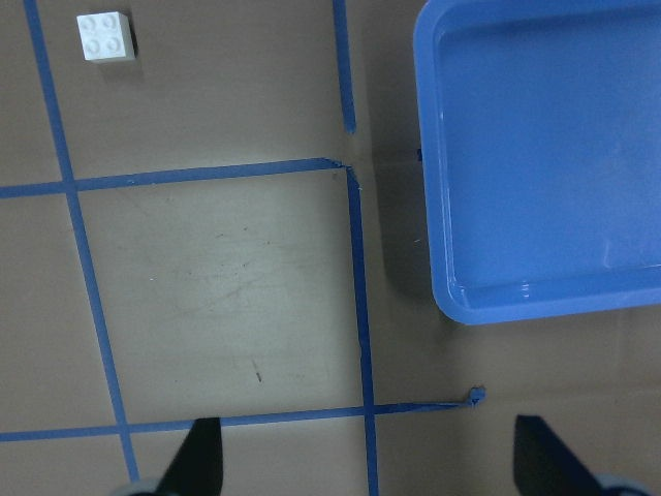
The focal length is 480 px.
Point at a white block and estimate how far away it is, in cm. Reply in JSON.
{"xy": [106, 40], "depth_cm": 36.2}
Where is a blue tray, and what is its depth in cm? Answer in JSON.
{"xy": [540, 92], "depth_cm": 38.9}
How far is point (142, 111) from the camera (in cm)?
39.5
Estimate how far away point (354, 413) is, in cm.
46.7
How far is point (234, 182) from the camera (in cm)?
41.0
